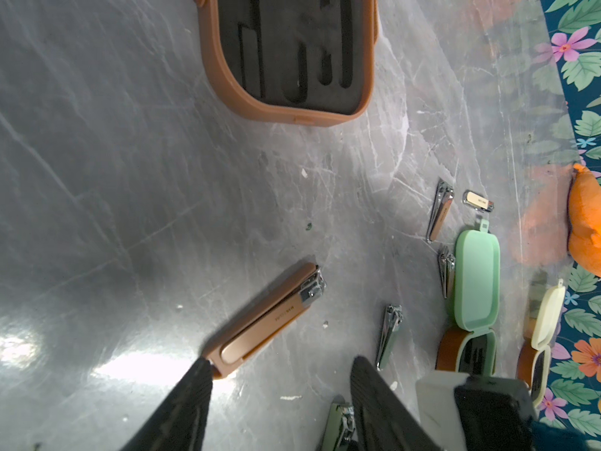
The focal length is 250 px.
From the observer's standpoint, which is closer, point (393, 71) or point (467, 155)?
point (393, 71)

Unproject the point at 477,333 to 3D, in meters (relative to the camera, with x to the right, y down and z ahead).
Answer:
(0.205, 0.118, 0.305)

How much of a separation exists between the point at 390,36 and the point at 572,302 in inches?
33.76

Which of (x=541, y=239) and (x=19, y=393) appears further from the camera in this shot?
(x=541, y=239)

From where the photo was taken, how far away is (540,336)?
1.512 feet

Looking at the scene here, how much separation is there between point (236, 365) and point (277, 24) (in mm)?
173

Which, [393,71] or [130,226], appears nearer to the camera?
[130,226]

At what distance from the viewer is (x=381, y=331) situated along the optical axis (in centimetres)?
22.6

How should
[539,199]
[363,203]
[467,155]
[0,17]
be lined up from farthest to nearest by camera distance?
1. [539,199]
2. [467,155]
3. [363,203]
4. [0,17]

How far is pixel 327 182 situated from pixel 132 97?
0.119 metres

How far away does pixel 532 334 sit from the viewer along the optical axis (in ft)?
1.650

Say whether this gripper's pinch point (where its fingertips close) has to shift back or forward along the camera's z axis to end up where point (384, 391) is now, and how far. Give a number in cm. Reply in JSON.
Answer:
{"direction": "back", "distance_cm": 1.9}

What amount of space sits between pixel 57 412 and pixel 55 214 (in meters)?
0.078

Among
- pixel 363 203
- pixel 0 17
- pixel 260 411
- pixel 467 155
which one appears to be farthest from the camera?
pixel 467 155

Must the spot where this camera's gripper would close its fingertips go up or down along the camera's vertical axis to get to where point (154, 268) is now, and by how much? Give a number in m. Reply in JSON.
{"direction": "up", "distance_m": 0.032}

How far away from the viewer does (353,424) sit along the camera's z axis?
20.2 cm

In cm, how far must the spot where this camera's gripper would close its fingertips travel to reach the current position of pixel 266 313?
5.4

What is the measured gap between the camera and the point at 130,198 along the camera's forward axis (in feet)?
0.359

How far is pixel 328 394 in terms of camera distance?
0.193 meters

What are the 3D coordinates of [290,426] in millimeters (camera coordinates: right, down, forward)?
(-7, 130, 173)

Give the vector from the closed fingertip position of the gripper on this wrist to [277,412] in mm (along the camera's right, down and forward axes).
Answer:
(-10, 66, 71)

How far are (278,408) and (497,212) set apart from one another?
365 millimetres

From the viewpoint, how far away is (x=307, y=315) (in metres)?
0.175

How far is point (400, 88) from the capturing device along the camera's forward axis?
215 mm

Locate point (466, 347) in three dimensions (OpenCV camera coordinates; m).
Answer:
(0.188, 0.130, 0.297)

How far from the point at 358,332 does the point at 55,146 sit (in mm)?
214

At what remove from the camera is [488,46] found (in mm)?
300
